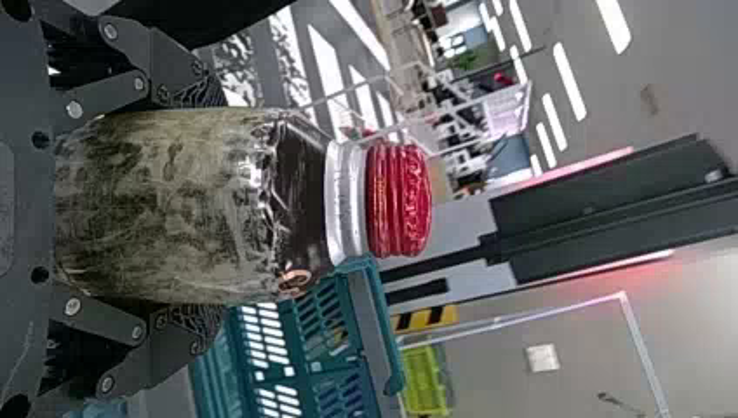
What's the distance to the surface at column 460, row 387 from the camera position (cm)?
Maybe 211 cm.

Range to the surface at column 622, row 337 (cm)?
About 183 cm from the camera.

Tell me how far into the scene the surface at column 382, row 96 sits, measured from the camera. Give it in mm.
Its depth is about 5760 mm.

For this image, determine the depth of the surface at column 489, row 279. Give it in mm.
Roughly 2099 mm.

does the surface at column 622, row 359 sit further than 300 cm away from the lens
No.

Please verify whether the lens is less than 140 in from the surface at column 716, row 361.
Yes.

